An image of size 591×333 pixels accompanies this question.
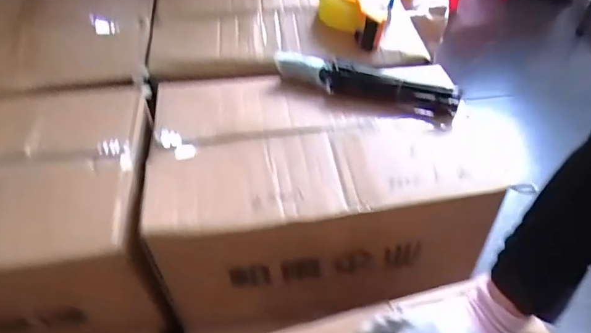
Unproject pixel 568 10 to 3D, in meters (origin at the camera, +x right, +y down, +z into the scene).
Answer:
(1.080, -0.617, 1.838)

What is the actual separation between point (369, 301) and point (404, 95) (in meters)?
0.307

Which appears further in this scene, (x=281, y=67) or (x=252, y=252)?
(x=281, y=67)

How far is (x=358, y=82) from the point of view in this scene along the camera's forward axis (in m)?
0.705

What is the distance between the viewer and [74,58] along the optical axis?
85.6 cm

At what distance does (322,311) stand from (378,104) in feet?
1.058

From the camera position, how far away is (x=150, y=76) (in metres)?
0.774

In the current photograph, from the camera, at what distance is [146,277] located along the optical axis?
59.8 cm

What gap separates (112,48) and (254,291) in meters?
0.511

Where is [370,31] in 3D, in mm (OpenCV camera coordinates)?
(122, -218, 770)

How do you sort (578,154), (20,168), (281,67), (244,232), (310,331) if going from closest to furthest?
1. (578,154)
2. (310,331)
3. (244,232)
4. (20,168)
5. (281,67)

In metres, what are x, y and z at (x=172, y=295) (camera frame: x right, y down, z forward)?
(-0.162, 0.171, 0.634)

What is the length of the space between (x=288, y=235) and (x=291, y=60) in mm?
293

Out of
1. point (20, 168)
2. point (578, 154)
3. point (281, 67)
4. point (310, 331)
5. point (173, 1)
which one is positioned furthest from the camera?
point (173, 1)

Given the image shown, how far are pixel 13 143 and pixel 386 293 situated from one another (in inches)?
22.67

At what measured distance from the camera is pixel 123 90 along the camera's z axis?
2.395 feet

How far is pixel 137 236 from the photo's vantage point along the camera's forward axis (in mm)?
557

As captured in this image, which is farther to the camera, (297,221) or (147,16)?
(147,16)

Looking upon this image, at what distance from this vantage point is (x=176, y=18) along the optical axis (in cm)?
81.6

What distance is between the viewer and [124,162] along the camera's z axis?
640mm

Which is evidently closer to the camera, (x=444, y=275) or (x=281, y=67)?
(x=444, y=275)

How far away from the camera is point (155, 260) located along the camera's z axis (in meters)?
0.585

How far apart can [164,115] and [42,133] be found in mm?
179
